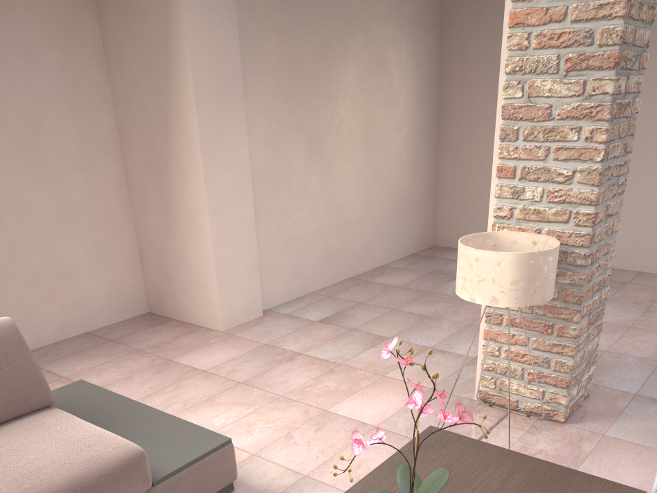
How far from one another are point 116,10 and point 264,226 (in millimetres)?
1451

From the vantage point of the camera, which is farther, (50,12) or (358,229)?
(358,229)

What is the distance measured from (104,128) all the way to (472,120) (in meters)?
3.17

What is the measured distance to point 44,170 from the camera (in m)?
3.94

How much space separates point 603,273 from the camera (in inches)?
110

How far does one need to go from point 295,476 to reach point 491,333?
1135mm

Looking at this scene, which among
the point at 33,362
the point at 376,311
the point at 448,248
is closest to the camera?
the point at 33,362

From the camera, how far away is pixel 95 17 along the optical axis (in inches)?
164

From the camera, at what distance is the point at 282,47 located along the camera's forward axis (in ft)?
14.6

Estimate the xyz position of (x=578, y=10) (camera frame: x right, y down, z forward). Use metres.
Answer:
(0.88, -0.80, 2.48)

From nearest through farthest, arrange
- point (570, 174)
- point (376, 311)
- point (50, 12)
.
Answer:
point (570, 174), point (50, 12), point (376, 311)

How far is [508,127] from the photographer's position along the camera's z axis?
2.70 m

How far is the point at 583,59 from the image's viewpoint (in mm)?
2489

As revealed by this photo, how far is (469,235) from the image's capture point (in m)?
2.67

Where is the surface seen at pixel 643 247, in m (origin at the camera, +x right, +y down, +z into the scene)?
(2.54, 0.01, 5.17)

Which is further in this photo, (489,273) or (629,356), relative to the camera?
(629,356)

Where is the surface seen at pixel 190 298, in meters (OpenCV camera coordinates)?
(-0.91, 0.34, 4.23)

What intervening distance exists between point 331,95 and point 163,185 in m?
1.45

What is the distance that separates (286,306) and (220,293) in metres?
0.66

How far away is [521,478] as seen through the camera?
1722 millimetres

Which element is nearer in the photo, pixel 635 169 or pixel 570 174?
pixel 570 174

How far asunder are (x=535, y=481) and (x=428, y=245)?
4.64 m

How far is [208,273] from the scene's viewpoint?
407 centimetres
